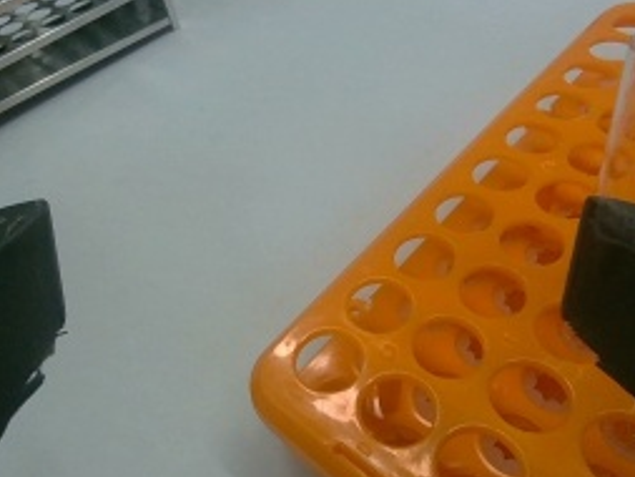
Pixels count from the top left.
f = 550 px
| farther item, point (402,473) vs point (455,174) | Point (455,174) |
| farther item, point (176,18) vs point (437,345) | Point (176,18) |
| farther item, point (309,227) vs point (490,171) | Point (309,227) |
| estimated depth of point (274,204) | 27cm |
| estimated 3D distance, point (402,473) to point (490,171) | 11cm |
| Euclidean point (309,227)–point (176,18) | 25cm |
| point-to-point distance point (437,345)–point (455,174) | 7cm |
